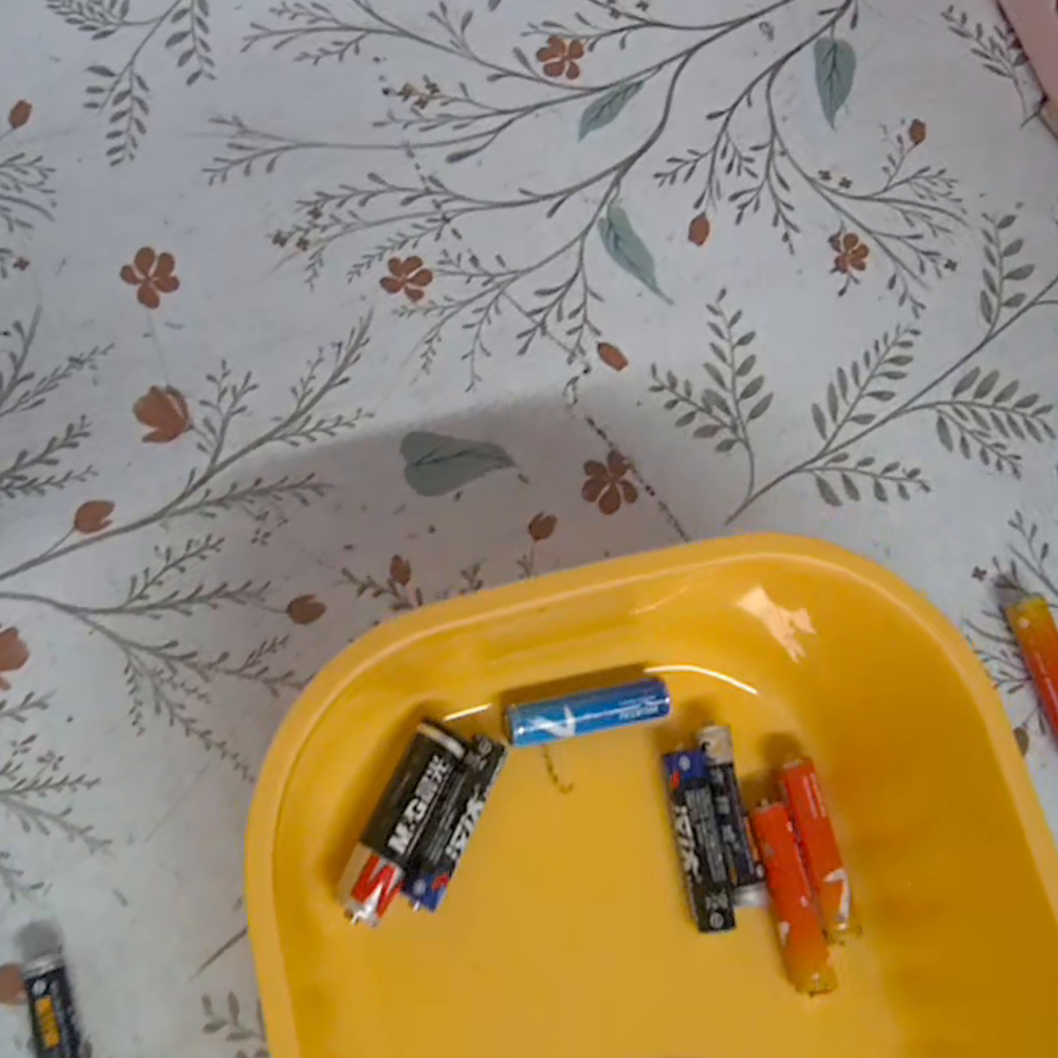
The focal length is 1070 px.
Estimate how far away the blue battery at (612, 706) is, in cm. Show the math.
Actual span ≈ 4.3 cm
Edges: (506, 729), (670, 695)
Span in the image = √((670 − 506)² + (729 − 695)²) = 167 px
Depth = focal length × actual span / span in the image = 1070 × 4.3 / 167 = 27.6 cm
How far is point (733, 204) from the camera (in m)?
0.32
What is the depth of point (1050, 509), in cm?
30.4
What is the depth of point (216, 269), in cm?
30.5
